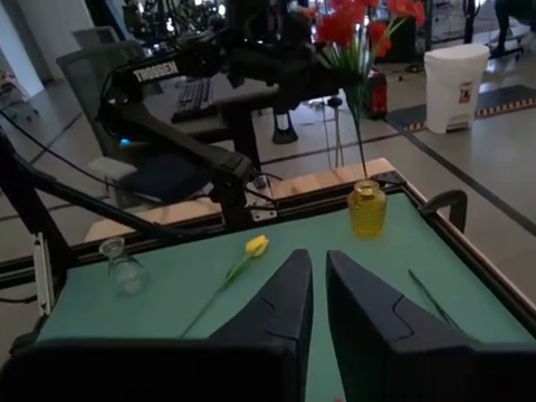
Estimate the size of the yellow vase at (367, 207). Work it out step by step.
Real span ≈ 10.8 cm
Edge pixels: (367, 180), (367, 237)
Span in pixels = 237 − 180 = 57 px
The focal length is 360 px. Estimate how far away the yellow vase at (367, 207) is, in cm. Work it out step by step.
Distance from the camera = focal length × real span ÷ span in pixels = 360 × 10.8 ÷ 57 = 68.2 cm
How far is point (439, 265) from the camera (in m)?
0.61
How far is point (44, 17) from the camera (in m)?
5.16
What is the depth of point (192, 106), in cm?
128.5
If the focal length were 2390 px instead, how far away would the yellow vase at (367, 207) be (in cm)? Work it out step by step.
Distance from the camera = focal length × real span ÷ span in pixels = 2390 × 10.8 ÷ 57 = 452.8 cm
